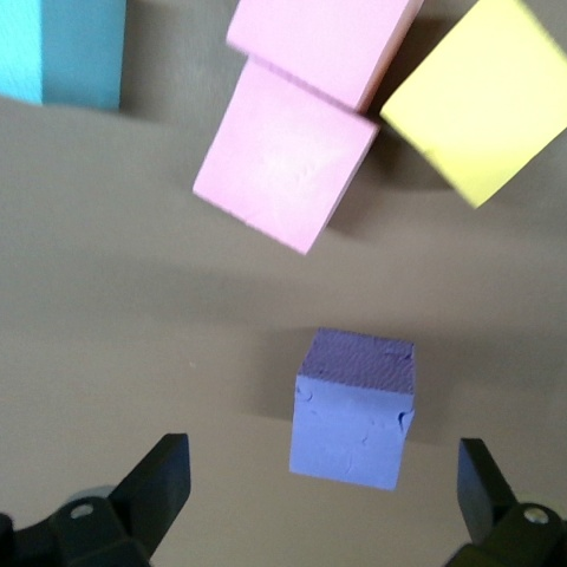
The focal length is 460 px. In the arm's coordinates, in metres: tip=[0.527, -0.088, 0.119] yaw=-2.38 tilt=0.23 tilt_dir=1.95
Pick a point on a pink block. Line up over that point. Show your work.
Pink block: pixel (287, 150)
Spot straight below the gripper: (353, 332)
Error right in the image ~ -0.022 m
Error up in the image ~ 0.107 m
Image right, in the arm's axes = (cos(yaw), sin(yaw)) = (cos(-2.38), sin(-2.38)) = (-0.724, -0.690)
Image up, in the arm's axes = (-sin(yaw), cos(yaw)) = (0.690, -0.724)
Move = error right * image right + error up * image up = -0.022 * (-0.724, -0.690) + 0.107 * (0.690, -0.724) = (0.090, -0.062) m
Goal = tip + move = (0.527, -0.088) + (0.090, -0.062) = (0.617, -0.150) m
Distance to move = sqrt(0.090**2 + (-0.062)**2) = 0.109 m
Lined up to begin with (within 0.02 m)? 0.109 >= 0.02, so no
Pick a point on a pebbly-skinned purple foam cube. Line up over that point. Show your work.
Pebbly-skinned purple foam cube: pixel (356, 378)
Spot straight below the gripper: (353, 332)
Error right in the image ~ 0.005 m
Error up in the image ~ -0.008 m
Image right, in the arm's axes = (cos(yaw), sin(yaw)) = (cos(-2.38), sin(-2.38)) = (-0.724, -0.690)
Image up, in the arm's axes = (-sin(yaw), cos(yaw)) = (0.690, -0.724)
Move = error right * image right + error up * image up = 0.005 * (-0.724, -0.690) + (-0.008) * (0.690, -0.724) = (-0.009, 0.002) m
Goal = tip + move = (0.527, -0.088) + (-0.009, 0.002) = (0.518, -0.086) m
Distance to move = sqrt((-0.009)**2 + 0.002**2) = 0.009 m
Lined up to begin with (within 0.02 m)? 0.009 < 0.02, so yes
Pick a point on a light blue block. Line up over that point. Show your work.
Light blue block: pixel (40, 52)
Spot straight below the gripper: (353, 332)
Error right in the image ~ -0.125 m
Error up in the image ~ 0.148 m
Image right, in the arm's axes = (cos(yaw), sin(yaw)) = (cos(-2.38), sin(-2.38)) = (-0.724, -0.690)
Image up, in the arm's axes = (-sin(yaw), cos(yaw)) = (0.690, -0.724)
Move = error right * image right + error up * image up = -0.125 * (-0.724, -0.690) + 0.148 * (0.690, -0.724) = (0.193, -0.021) m
Goal = tip + move = (0.527, -0.088) + (0.193, -0.021) = (0.720, -0.109) m
Distance to move = sqrt(0.193**2 + (-0.021)**2) = 0.194 m
Lined up to begin with (within 0.02 m)? 0.194 >= 0.02, so no
